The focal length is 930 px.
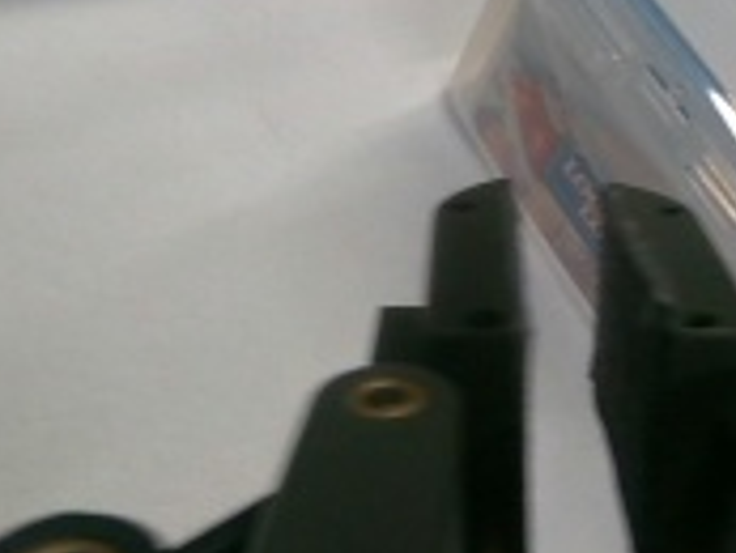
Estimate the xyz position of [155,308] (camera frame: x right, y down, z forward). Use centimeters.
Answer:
(-3.8, 0.6, 17.7)

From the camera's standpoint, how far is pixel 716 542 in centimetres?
8.1

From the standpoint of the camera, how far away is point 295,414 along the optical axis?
174 mm

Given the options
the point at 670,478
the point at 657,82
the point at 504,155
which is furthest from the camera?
the point at 504,155

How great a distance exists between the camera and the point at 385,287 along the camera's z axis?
0.637ft

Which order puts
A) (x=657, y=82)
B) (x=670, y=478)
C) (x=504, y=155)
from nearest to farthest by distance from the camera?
(x=670, y=478) → (x=657, y=82) → (x=504, y=155)

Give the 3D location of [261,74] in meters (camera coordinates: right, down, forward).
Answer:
(-0.023, -0.046, 0.215)

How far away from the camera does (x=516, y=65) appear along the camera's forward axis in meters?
0.195

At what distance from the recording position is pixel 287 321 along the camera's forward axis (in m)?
0.184

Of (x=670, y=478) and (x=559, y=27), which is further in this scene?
(x=559, y=27)

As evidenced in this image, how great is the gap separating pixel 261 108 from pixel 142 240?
4.4 centimetres

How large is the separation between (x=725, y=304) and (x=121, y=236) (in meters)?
0.129

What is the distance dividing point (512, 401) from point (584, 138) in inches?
4.34

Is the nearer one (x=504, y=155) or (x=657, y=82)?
(x=657, y=82)

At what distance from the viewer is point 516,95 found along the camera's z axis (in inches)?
7.80

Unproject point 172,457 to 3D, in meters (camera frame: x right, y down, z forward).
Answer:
(-0.033, 0.031, 0.163)

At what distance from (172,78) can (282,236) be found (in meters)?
0.044

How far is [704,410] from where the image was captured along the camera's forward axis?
78mm

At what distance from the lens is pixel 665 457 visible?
8.0 centimetres

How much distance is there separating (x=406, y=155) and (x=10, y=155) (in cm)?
8.2

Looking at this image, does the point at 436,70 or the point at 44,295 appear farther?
the point at 436,70

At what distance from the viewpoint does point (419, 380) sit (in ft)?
0.261

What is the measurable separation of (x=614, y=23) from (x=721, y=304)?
94 mm
